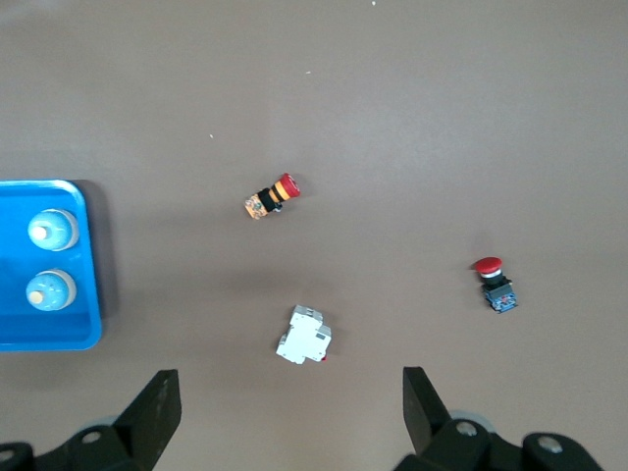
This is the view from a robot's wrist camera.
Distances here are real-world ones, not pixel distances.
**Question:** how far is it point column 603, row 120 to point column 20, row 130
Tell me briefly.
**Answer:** approx 0.853 meters

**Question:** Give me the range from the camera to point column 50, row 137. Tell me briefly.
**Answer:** I'd say 0.564 meters.

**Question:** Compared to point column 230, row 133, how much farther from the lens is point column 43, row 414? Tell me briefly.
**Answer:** Depth difference is 0.092 meters.

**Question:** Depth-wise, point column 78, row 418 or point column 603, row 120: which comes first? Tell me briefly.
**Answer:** That's point column 603, row 120.

